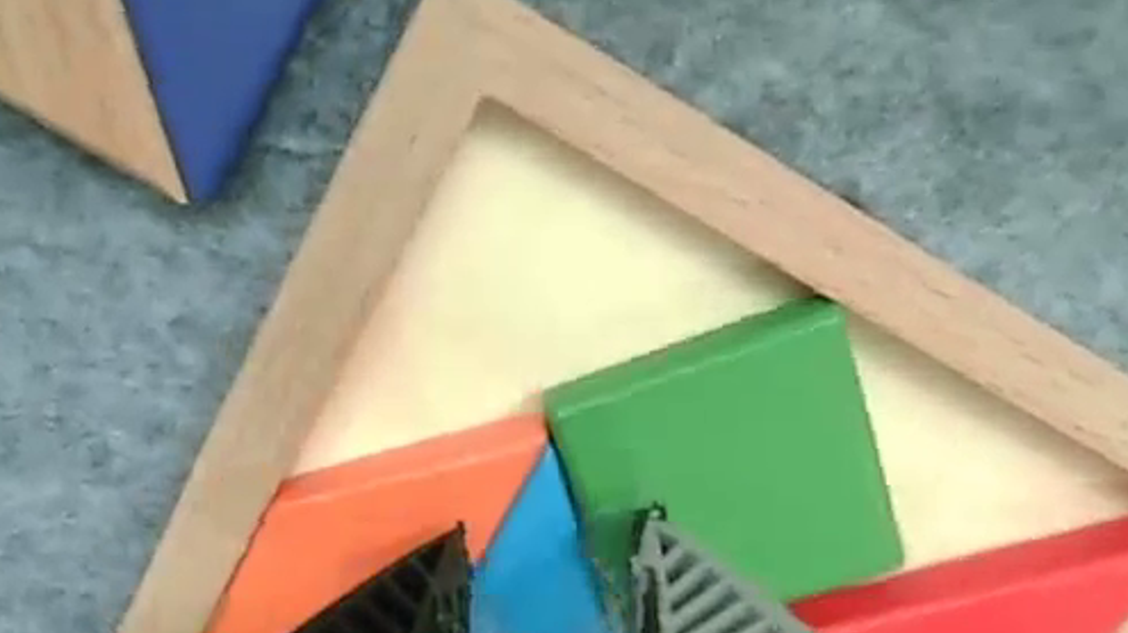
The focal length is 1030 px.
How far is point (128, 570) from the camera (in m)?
0.135
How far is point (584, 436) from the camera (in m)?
0.117
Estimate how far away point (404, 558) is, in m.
0.115
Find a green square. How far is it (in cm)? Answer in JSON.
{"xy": [737, 429], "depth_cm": 11.8}
